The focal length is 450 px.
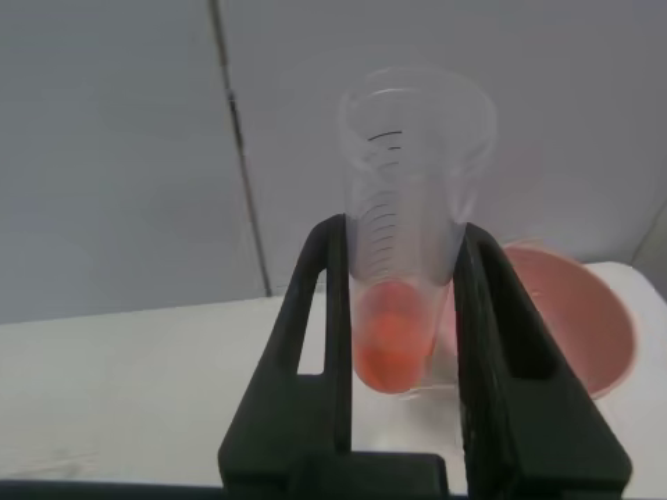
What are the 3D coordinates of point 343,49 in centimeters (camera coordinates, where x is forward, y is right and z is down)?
(30.0, 0.8, -13.3)

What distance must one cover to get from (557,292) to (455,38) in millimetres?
226

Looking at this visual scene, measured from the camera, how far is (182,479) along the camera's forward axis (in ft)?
1.076

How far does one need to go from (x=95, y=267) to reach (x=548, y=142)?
398 millimetres

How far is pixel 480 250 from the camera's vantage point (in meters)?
0.107

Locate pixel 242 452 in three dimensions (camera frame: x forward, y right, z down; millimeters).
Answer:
(68, -14, 30)

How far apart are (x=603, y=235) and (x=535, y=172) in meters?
0.129

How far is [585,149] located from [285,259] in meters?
0.280

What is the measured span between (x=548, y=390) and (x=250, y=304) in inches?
15.41

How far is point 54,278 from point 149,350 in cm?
10.1

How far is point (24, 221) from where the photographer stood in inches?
14.34

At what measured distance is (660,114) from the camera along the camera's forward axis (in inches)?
13.97

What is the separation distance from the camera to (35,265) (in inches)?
15.45

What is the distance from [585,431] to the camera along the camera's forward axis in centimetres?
6.6

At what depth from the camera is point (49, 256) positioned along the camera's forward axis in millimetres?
387

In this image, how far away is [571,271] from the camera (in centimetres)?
36.8

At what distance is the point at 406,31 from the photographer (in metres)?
0.295

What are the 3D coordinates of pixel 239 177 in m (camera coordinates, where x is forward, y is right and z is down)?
(0.358, -0.072, -0.057)

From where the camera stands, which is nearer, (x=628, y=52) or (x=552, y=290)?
(x=628, y=52)

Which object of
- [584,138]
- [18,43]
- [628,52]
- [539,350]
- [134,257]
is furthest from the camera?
[134,257]

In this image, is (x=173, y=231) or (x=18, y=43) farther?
(x=173, y=231)

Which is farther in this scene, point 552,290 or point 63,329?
point 63,329

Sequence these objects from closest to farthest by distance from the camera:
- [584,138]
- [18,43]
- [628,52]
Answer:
[18,43] < [628,52] < [584,138]
